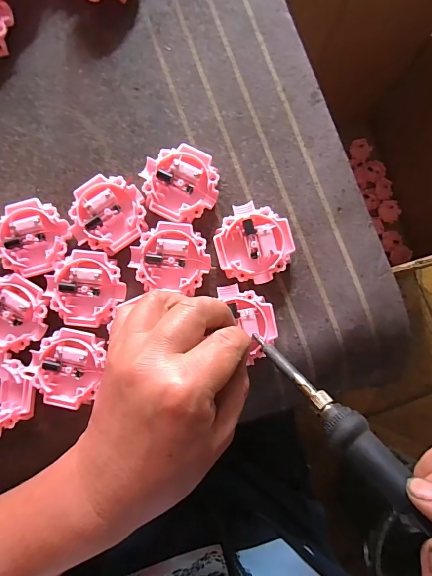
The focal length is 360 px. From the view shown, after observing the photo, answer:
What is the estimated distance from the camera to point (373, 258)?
0.849ft

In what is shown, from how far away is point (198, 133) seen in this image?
271 mm

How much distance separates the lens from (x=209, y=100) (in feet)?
0.895

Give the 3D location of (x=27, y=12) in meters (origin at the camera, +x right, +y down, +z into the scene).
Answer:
(-0.146, -0.213, 0.282)

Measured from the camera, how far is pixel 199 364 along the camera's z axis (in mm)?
177

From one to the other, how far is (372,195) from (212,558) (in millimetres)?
874

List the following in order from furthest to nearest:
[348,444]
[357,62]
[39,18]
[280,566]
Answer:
[357,62]
[39,18]
[280,566]
[348,444]

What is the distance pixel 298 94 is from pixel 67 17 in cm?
18.8

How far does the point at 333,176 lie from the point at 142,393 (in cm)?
20.2

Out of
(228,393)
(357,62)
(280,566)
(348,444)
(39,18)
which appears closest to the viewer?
(348,444)

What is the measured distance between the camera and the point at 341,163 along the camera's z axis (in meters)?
0.265

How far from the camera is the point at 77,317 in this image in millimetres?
251

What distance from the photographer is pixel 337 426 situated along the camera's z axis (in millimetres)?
182

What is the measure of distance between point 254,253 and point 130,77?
0.167m

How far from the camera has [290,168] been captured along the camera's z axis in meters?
0.266

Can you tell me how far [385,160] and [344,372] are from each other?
0.843m

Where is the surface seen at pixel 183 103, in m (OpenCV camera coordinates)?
(-0.025, -0.138, 0.273)

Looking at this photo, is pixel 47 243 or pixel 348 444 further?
pixel 47 243

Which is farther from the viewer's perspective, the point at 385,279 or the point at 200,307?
the point at 385,279

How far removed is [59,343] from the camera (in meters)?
0.243

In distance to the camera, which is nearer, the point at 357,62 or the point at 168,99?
the point at 168,99

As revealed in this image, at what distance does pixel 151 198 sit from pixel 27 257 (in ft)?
0.323

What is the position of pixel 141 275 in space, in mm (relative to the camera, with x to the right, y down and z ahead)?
(-52, -8, 249)
